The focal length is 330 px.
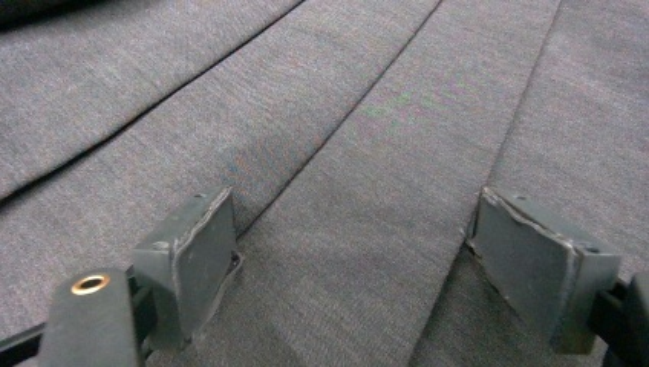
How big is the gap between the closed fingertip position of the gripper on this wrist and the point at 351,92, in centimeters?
3.9

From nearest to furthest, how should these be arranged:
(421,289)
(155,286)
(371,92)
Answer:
(155,286) < (421,289) < (371,92)

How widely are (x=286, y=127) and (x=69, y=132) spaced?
0.070 m

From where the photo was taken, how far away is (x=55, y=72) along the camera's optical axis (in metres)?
0.124

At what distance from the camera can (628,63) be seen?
0.451 ft

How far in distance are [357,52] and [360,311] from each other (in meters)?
0.097

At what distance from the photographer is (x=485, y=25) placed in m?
0.143

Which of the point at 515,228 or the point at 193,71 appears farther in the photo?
the point at 193,71

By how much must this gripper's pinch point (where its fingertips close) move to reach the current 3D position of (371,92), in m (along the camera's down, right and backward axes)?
(-0.039, 0.008, -0.005)

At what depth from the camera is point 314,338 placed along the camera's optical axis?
0.252 ft

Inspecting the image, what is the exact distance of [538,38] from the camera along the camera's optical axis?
0.141 metres

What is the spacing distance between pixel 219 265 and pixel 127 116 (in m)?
0.068

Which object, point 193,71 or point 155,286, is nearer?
point 155,286

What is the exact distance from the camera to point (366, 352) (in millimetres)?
75

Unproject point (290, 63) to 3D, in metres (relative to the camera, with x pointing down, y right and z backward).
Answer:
(-0.046, -0.013, -0.128)

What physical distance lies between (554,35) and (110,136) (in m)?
0.183

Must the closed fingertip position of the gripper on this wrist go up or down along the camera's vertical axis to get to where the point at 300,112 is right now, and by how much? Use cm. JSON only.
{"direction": "up", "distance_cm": 3.0}

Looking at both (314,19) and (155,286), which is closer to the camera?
(155,286)

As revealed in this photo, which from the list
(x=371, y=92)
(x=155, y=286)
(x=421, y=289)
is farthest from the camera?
(x=371, y=92)

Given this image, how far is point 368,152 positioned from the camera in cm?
10.2

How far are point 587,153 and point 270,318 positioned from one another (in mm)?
120

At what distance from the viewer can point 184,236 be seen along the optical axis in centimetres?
6.3

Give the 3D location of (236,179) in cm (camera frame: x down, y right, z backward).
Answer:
(-0.1, -2.6, -9.9)

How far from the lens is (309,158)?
10.3 cm

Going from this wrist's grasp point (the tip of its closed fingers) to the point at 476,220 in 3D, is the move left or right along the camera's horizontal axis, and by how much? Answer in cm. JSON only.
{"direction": "right", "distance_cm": 3.1}

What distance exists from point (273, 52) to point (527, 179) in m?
0.101

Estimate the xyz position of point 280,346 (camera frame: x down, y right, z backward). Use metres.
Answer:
(0.038, -0.010, -0.076)
